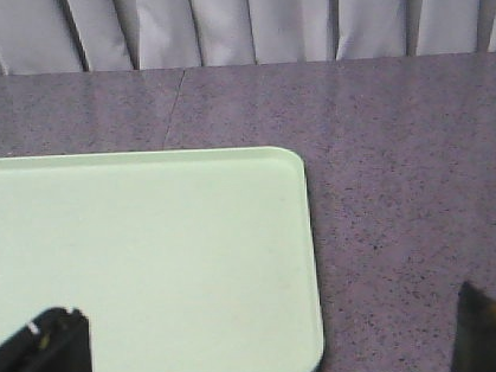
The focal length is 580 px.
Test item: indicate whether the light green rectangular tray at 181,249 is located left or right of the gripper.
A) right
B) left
B
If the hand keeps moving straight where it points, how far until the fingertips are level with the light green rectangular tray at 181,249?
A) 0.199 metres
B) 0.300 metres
B
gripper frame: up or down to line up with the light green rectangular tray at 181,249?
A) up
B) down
B
